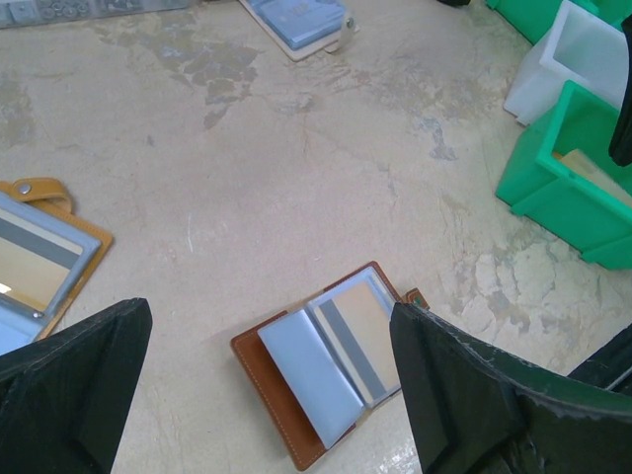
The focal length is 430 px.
I'm wondering how far the spot at pixel column 467, row 363 is from the gold card at column 372, row 331. (in cm) Round it. Format: JSON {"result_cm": 27}
I'd like the distance from the camera to the gold card at column 372, row 331. (in cm) Round it. Format: JSON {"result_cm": 36}
What's the depth to the spot at pixel column 432, row 309, in cm? Round it. Format: JSON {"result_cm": 40}
Do you think the spot at pixel column 293, row 99 or the spot at pixel column 289, row 293 is closer to the camera? Format: JSON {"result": "spot at pixel column 289, row 293"}
the depth at the spot at pixel column 230, row 26, in cm? Round it. Format: JSON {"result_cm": 46}
How far back from the lens is the spot at pixel column 467, row 363, in cm? Round it. Format: JSON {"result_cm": 9}
does the camera sit more than 3.2 centimetres from the spot at pixel column 487, row 435
Format: JSON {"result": true}
